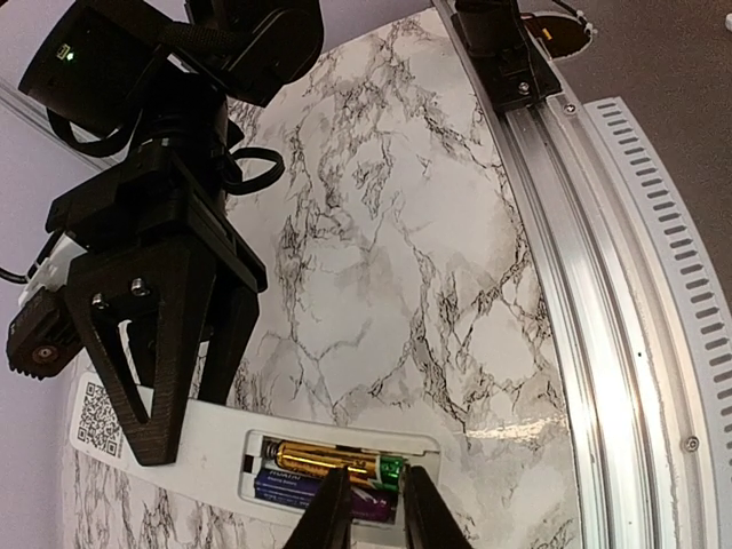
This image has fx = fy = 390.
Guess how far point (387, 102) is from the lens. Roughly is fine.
390 millimeters
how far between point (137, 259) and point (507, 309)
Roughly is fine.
221 millimeters
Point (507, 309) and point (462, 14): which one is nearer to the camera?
point (507, 309)
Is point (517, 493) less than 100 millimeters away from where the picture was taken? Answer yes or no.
no
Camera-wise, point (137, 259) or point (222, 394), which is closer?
point (137, 259)
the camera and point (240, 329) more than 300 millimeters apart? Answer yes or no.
no
